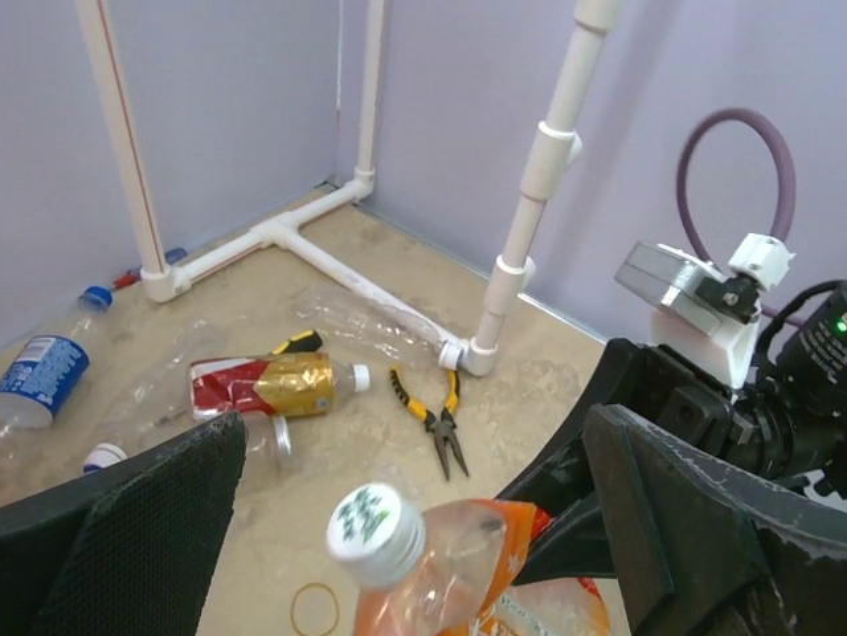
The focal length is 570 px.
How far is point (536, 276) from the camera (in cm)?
88.5
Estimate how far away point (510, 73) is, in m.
0.734
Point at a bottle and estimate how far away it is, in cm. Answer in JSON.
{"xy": [0, 440], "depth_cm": 54.3}
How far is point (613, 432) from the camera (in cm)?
12.9
